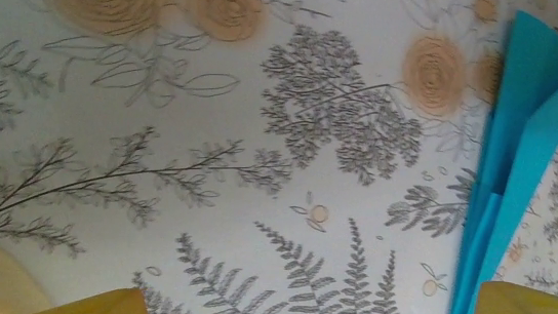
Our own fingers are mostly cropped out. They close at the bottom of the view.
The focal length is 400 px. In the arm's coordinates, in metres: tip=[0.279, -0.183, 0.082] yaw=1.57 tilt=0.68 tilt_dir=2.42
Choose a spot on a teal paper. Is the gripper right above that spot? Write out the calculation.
Teal paper: at (549, 72)
Going straight down, the gripper lands at: (228, 257)
Error right in the image ≈ 0.184 m
Error up in the image ≈ 0.087 m
Image right, in the arm's axes = (cos(yaw), sin(yaw)) = (cos(1.57), sin(1.57)) = (0.001, 1.000)
Image up, in the arm's axes = (-sin(yaw), cos(yaw)) = (-1.000, 0.001)
Move = error right × image right + error up × image up = 0.184 × (0.001, 1.000) + 0.087 × (-1.000, 0.001) = (-0.087, 0.184) m
New position = tip + move = (0.279, -0.183) + (-0.087, 0.184) = (0.192, 0.001) m
Length of the move = √((-0.087)² + 0.184²) = 0.204 m
Lined up (within 0.02 m)? 0.204 ≥ 0.02, so no
